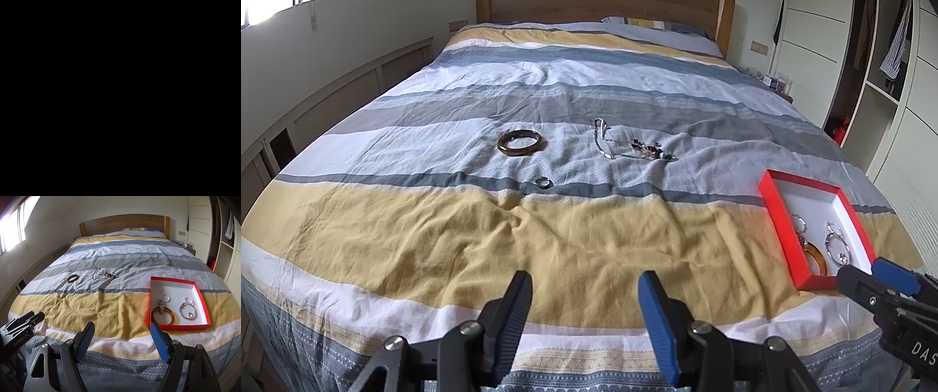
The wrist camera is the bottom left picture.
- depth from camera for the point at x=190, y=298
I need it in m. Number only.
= 0.297
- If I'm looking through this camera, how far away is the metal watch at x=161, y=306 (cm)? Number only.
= 27.5
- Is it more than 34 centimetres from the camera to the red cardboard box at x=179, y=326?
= No
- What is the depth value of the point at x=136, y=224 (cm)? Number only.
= 133.8
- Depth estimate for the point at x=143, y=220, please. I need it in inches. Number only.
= 49.9
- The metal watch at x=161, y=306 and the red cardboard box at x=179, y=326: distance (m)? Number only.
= 0.090
